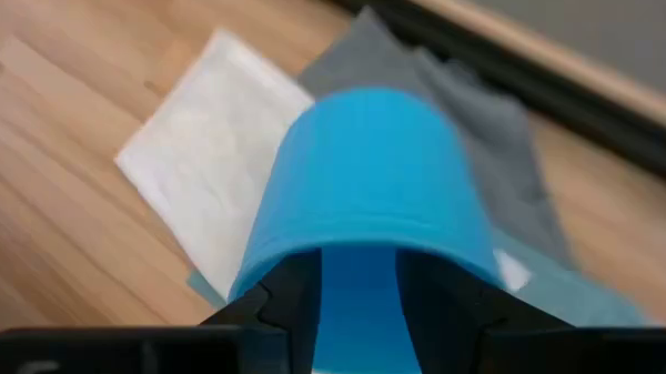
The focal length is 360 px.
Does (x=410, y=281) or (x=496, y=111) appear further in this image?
(x=496, y=111)

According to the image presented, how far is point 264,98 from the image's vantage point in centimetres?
21.6

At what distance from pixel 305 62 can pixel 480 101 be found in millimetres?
109

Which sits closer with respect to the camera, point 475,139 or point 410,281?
point 410,281

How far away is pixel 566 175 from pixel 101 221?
0.959 feet

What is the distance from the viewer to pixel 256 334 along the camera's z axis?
0.134 ft

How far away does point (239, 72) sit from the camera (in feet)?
0.735

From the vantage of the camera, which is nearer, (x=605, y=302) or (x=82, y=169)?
(x=605, y=302)

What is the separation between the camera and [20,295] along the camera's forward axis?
0.244 metres

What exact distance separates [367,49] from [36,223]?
256mm

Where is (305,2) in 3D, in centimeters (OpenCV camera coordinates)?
(-1.8, -12.1, 23.6)

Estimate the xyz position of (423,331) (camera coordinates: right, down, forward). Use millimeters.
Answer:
(21, 34, 84)

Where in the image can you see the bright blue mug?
[360,187]

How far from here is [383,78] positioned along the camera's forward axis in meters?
0.212

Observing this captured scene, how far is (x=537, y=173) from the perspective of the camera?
19.2cm

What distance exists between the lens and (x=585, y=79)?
195mm

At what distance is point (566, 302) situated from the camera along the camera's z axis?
0.552 ft

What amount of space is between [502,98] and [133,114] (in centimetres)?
23.6
